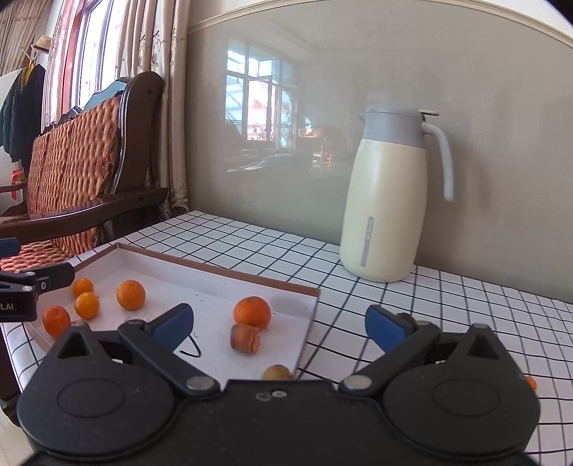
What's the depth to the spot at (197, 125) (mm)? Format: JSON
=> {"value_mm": 671}
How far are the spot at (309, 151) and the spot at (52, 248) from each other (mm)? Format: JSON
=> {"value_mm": 1053}
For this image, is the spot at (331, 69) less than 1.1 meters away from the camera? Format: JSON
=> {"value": true}
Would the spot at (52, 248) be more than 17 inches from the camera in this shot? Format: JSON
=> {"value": true}
